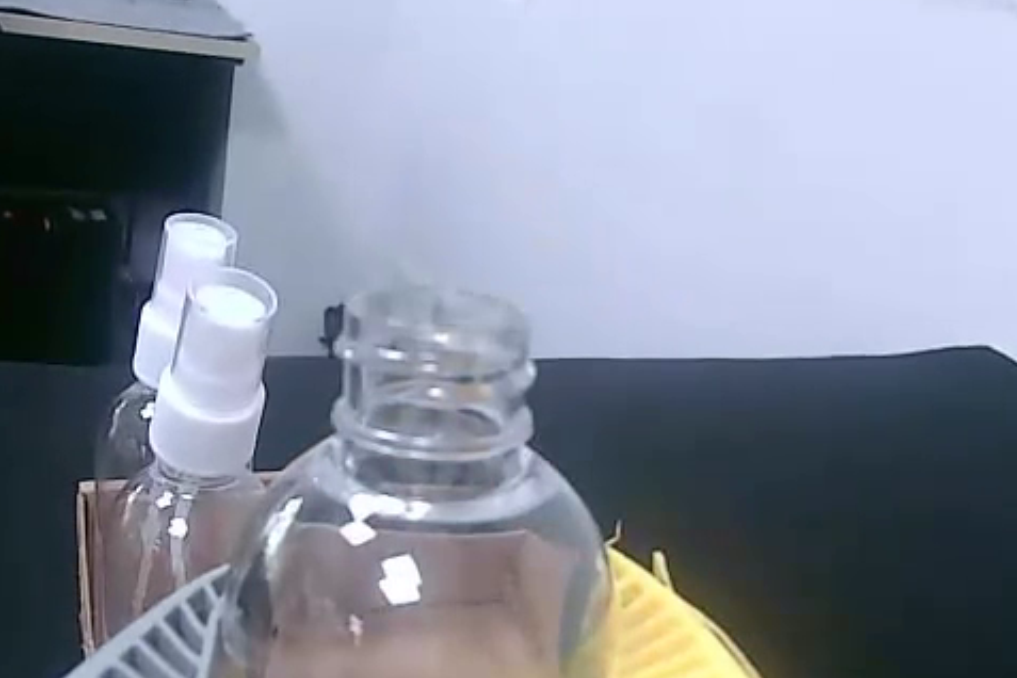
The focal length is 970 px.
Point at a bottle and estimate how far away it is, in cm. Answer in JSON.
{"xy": [414, 655], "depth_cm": 9.6}
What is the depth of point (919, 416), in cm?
62.0
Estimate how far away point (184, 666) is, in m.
0.11
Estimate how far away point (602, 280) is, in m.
1.23
